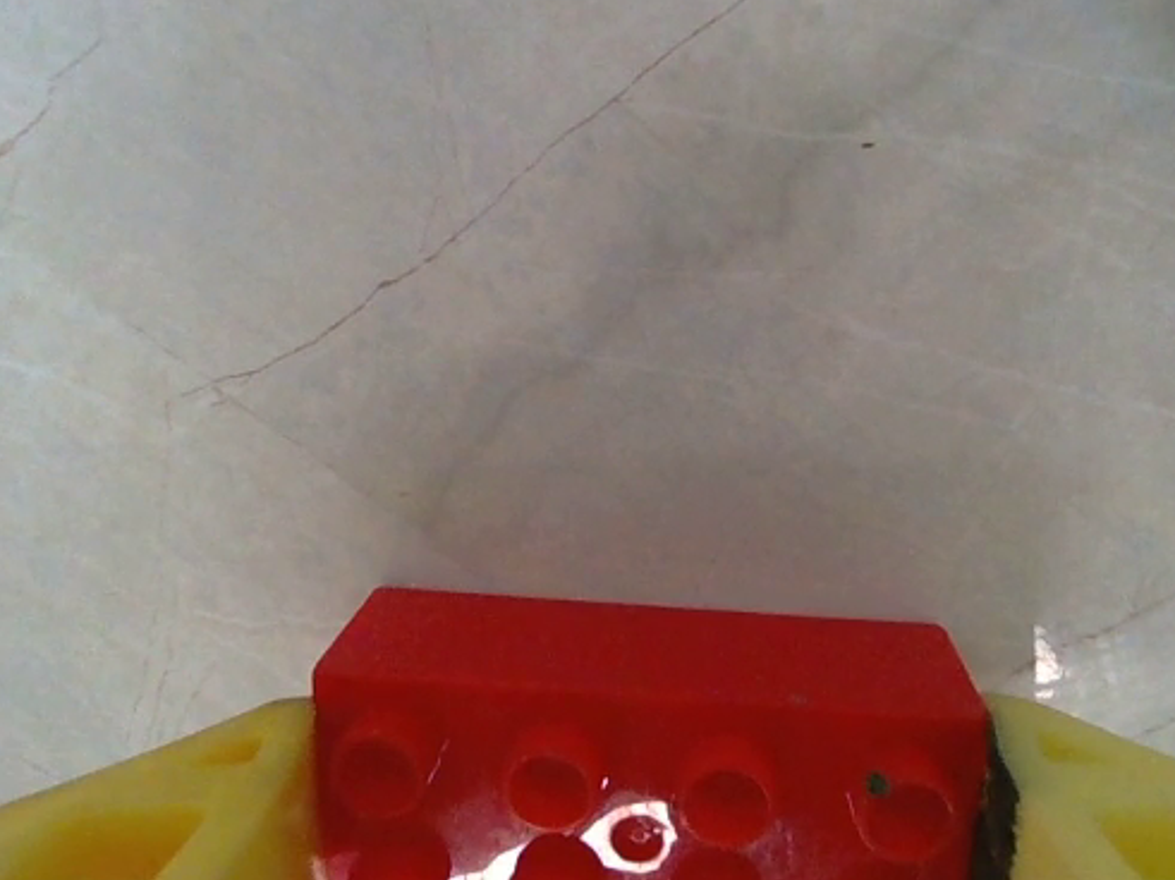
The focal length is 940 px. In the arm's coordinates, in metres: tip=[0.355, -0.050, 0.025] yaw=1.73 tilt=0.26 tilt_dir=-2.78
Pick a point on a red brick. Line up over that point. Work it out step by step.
Red brick: pixel (642, 665)
Where the gripper would land: (645, 759)
Error right in the picture ≈ 0.000 m
Error up in the picture ≈ 0.011 m
Picture right, in the arm's axes = (cos(yaw), sin(yaw)) = (cos(1.73), sin(1.73)) = (-0.159, 0.987)
Picture up, in the arm's axes = (-sin(yaw), cos(yaw)) = (-0.987, -0.159)
Move = error right * picture right + error up * picture up = 0.000 * (-0.159, 0.987) + 0.011 * (-0.987, -0.159) = (-0.011, -0.002) m
Goal = tip + move = (0.355, -0.050) + (-0.011, -0.002) = (0.344, -0.052) m
Distance to move = sqrt((-0.011)^2 + (-0.002)^2) = 0.011 m
Lined up before the move (within 0.02 m)? 0.011 < 0.02, so yes
